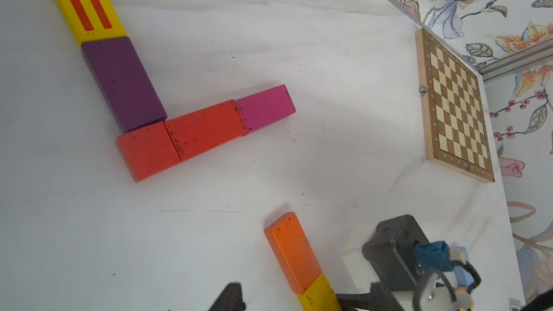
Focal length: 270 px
| the orange block near (285, 234) est. width (cm) | 3 |
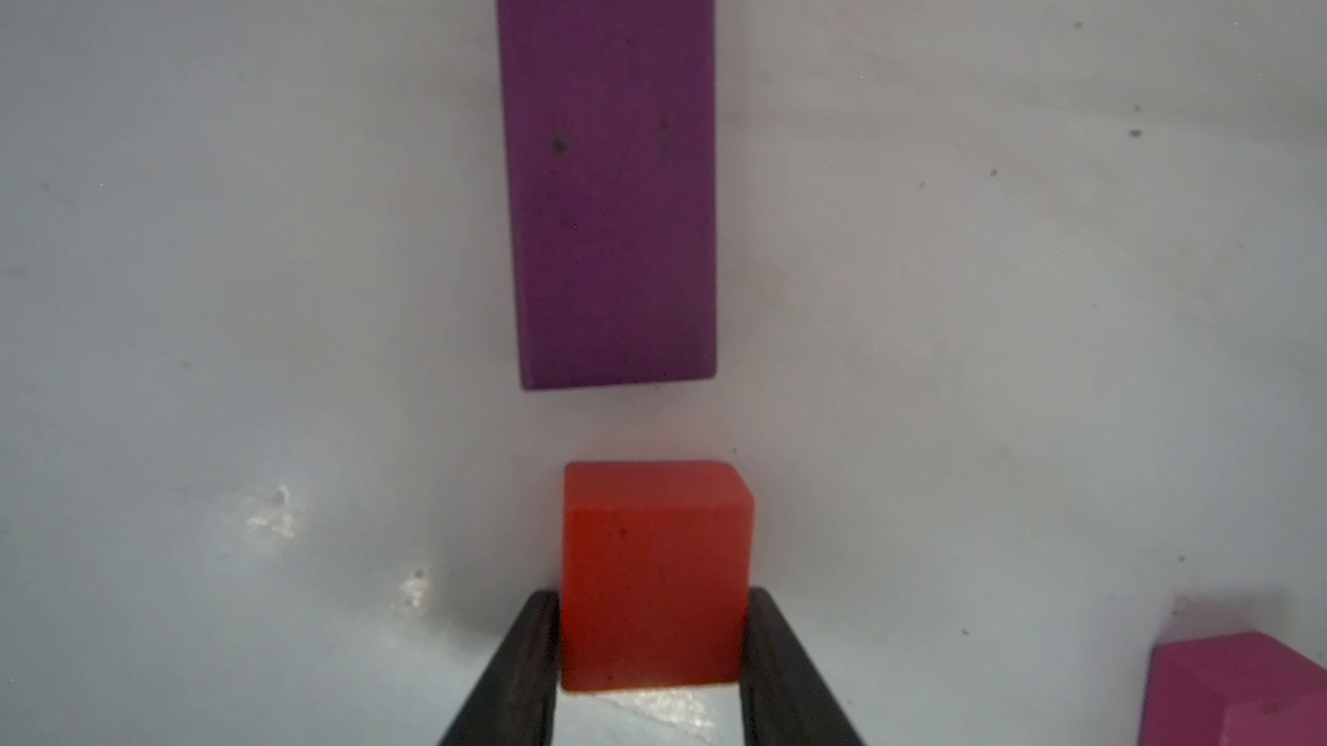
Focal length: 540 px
| the red block near (659, 521) est. width (cm) | 3 |
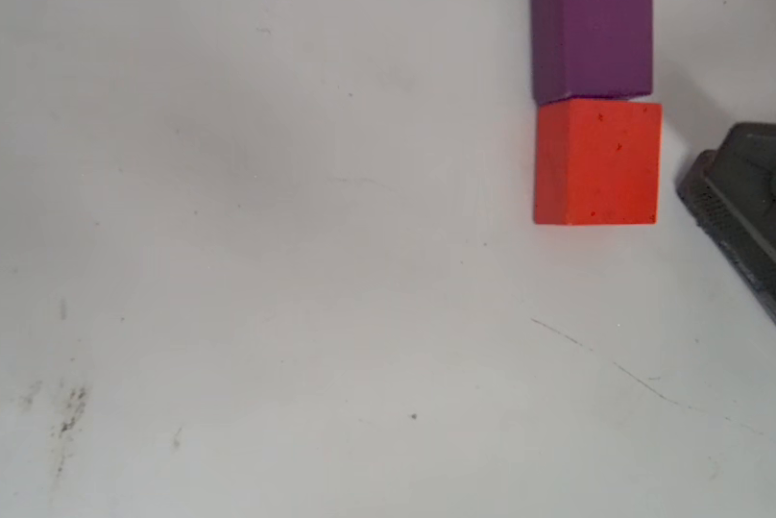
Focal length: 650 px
| the red wooden block near (594, 138) est. width (cm) | 3 |
